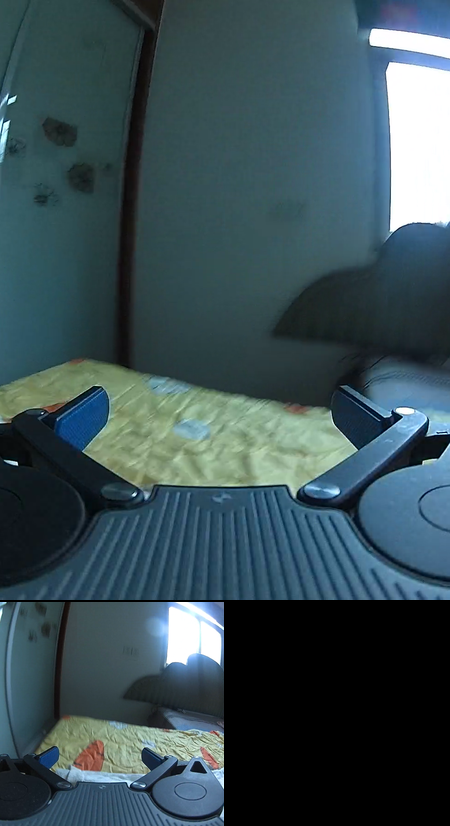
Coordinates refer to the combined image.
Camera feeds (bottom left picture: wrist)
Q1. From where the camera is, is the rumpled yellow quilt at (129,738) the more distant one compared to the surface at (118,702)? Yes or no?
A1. no

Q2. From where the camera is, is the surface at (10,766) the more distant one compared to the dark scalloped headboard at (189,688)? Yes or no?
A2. no

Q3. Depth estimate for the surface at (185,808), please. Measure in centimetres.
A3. Depth: 4.1 centimetres.

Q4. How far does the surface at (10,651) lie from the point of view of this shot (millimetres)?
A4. It's 489 millimetres away.

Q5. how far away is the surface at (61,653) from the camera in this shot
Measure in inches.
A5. 49.5 inches or so.

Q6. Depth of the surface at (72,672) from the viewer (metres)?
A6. The surface at (72,672) sits about 1.365 metres away.

